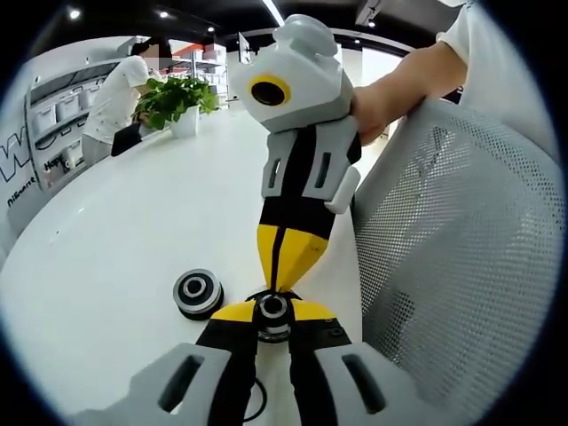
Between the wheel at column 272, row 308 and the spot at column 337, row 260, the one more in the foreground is the wheel at column 272, row 308.
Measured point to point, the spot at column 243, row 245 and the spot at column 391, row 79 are 25.5cm apart.
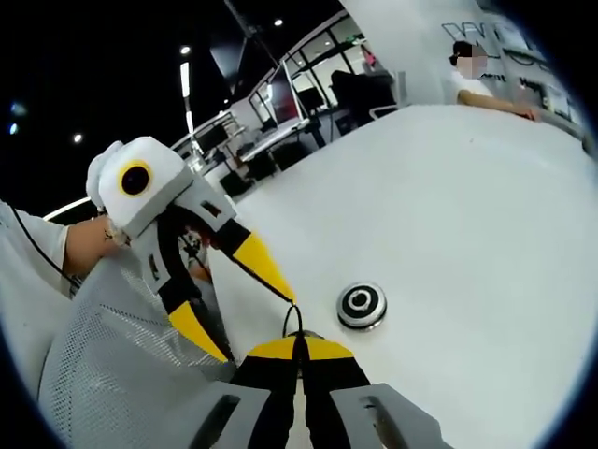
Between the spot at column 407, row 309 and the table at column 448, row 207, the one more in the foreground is the spot at column 407, row 309.
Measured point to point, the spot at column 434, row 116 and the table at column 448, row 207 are 55.9cm apart.
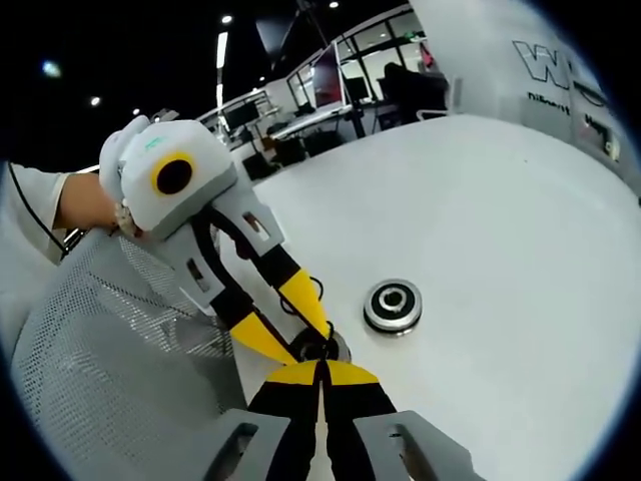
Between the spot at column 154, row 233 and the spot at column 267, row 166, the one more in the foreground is the spot at column 154, row 233.
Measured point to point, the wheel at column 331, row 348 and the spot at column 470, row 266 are 13.7cm apart.
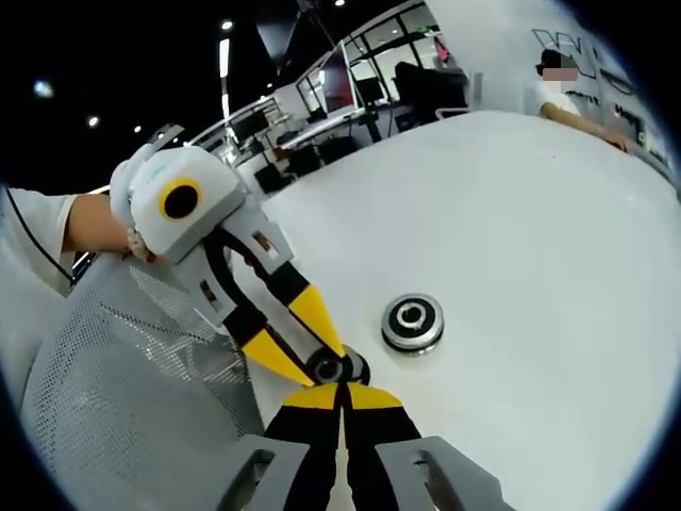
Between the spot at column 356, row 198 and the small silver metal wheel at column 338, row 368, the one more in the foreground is the small silver metal wheel at column 338, row 368.
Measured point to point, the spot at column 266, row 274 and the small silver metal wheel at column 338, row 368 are 7.5cm apart.
